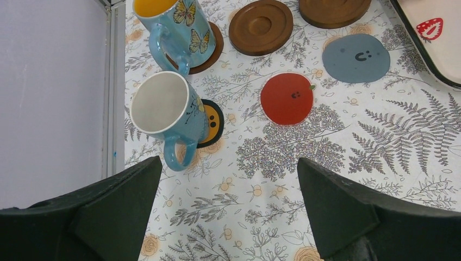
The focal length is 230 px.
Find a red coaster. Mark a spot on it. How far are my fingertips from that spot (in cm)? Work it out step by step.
Where the fingertips would meet: at (228, 162), depth ≈ 14.9 cm
Red coaster: at (287, 93), depth ≈ 35.0 cm
Forward = object depth − fingertip depth = 35.0 − 14.9 = 20.1 cm
Right of the fingertips ≈ 8.6 cm
Down from the fingertips ≈ -7.8 cm
Total distance = √(forward² + right² + down²) = √(20.1² + 8.6² + (-7.8)²) = 23.2 cm
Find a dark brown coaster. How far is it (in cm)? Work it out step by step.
Pixel: (261, 23)
Opposite edges: (229, 28), (292, 28)
Apparent span = 292 − 229 = 63 px
True span ≈ 10.9 cm
Distance from the camera = focal length × true span ÷ apparent span = 230 × 10.9 ÷ 63 = 39.8 cm
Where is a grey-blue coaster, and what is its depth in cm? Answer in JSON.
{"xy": [356, 57], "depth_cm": 33.8}
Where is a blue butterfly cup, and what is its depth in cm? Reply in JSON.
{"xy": [181, 38], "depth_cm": 33.4}
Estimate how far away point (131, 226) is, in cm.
10.5
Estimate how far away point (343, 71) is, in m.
0.337
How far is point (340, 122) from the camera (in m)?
0.316
